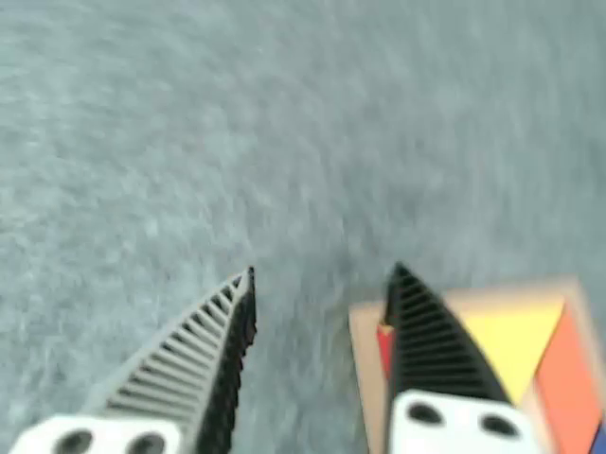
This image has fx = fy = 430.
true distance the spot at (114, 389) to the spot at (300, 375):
124 mm.
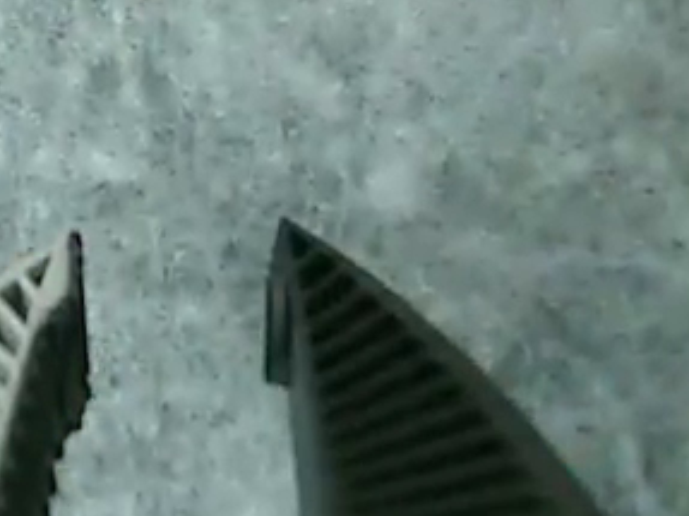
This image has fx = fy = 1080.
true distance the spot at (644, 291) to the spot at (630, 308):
3 mm.
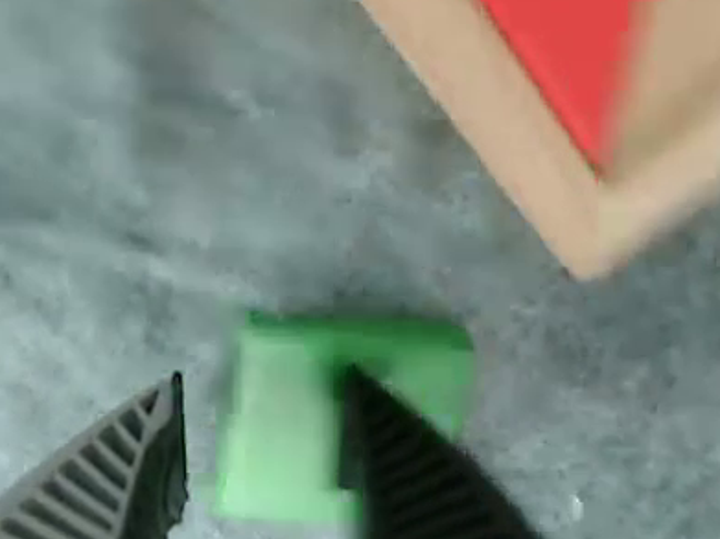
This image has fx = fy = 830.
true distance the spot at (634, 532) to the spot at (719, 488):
17 mm.
